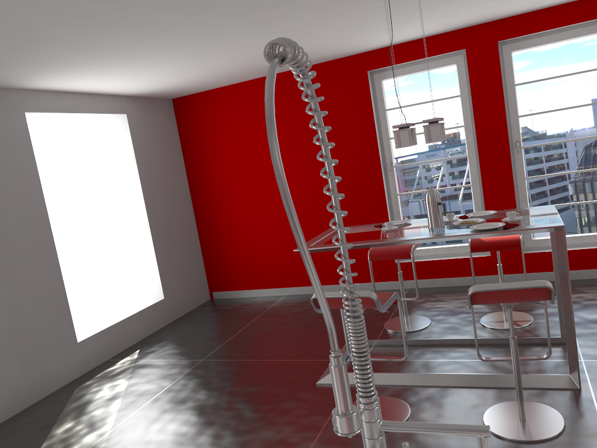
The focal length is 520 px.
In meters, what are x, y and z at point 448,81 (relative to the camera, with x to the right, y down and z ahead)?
(1.55, -1.46, 5.33)

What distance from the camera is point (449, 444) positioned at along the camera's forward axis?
2752 millimetres

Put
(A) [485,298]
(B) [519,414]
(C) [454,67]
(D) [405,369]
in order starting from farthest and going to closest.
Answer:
(C) [454,67] > (D) [405,369] > (B) [519,414] > (A) [485,298]

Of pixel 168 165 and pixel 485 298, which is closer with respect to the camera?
pixel 485 298

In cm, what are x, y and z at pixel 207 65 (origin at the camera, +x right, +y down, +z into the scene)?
(-85, -147, 480)

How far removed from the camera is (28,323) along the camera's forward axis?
4297 mm

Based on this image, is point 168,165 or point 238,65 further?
point 168,165

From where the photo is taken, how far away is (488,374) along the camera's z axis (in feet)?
11.0

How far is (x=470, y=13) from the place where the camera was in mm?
4491

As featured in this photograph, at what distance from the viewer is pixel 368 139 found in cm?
562

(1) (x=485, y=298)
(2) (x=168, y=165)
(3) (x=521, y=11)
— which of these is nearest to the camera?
(1) (x=485, y=298)

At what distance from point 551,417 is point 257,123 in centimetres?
436

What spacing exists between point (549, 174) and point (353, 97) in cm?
214

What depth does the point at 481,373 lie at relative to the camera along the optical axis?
11.5ft

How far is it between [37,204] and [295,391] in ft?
9.03

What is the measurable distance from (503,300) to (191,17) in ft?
8.16

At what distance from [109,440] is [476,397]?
239 centimetres

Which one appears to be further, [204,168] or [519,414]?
[204,168]

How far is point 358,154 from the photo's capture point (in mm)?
5692

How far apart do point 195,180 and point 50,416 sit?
3337 mm

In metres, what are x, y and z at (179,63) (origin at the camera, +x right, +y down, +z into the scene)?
(-1.04, -1.40, 4.51)

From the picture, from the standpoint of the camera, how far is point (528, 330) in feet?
13.3

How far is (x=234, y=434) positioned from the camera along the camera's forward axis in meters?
3.23
